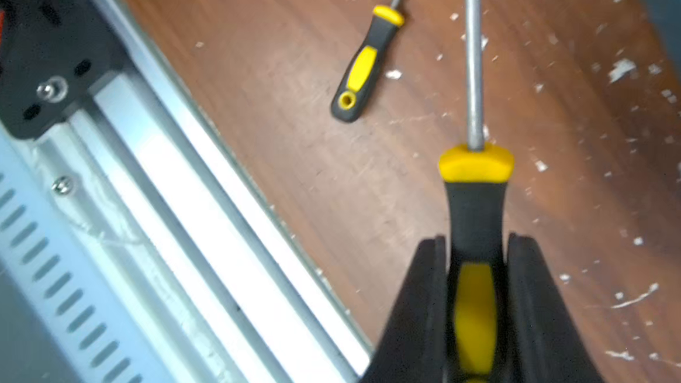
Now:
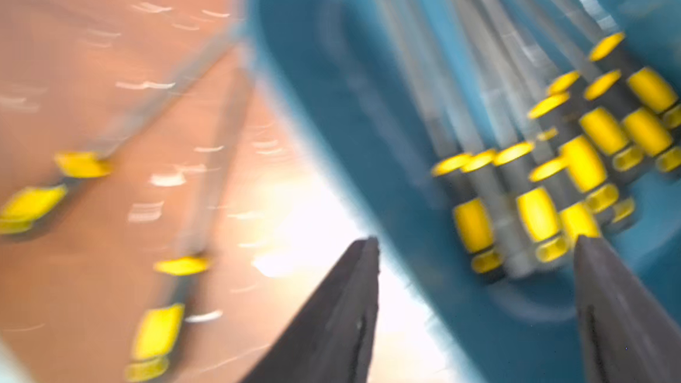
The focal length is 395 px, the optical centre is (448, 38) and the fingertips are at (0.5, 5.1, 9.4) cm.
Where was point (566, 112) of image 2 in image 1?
out of view
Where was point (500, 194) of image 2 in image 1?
out of view
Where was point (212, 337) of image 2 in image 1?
[402, 91]
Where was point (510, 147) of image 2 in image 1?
out of view
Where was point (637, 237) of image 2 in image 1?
out of view
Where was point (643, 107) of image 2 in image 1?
out of view
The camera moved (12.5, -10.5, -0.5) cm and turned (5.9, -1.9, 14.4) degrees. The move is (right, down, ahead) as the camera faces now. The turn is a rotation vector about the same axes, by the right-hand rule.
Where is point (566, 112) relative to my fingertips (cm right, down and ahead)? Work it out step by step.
In image 1: out of view, so can't triangulate
Estimated depth ~ 21.4 cm
Right of the camera ~ 6.3 cm
Down from the camera ~ 3.8 cm
From the fingertips = (right, down, depth) - fingertips = (6.3, 3.8, 21.4) - (0.5, 5.1, 9.4) = (5.8, -1.3, 12.0) cm
Is that point where the fingertips would close? no
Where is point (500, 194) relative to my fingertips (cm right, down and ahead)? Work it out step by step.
In image 1: out of view, so can't triangulate
Estimated depth ~ 21.0 cm
Right of the camera ~ 2.7 cm
Down from the camera ~ 7.8 cm
From the fingertips = (right, down, depth) - fingertips = (2.7, 7.8, 21.0) - (0.5, 5.1, 9.4) = (2.2, 2.7, 11.6) cm
Is that point where the fingertips would close? no
